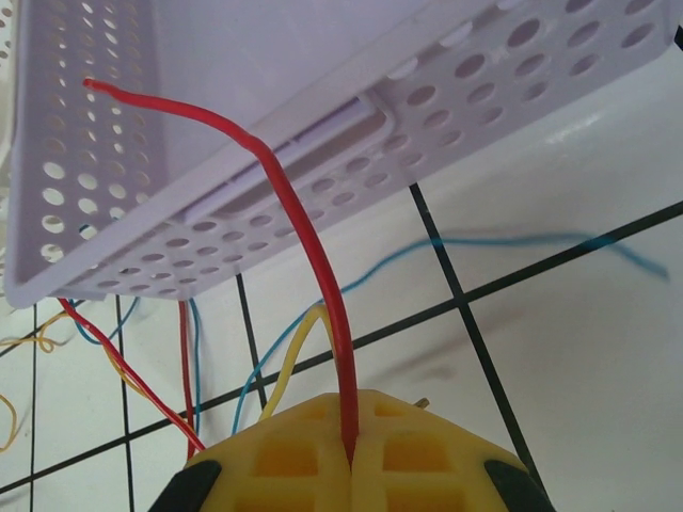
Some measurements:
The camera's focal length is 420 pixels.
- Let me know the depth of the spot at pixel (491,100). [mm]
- about 133 millimeters
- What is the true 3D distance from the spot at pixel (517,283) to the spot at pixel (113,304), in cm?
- about 23.9 centimeters
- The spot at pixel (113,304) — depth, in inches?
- about 10.5 inches
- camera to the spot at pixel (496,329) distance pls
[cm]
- about 14.7 centimeters
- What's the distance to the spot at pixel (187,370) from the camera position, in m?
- about 0.218 meters
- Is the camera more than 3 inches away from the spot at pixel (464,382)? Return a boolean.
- true
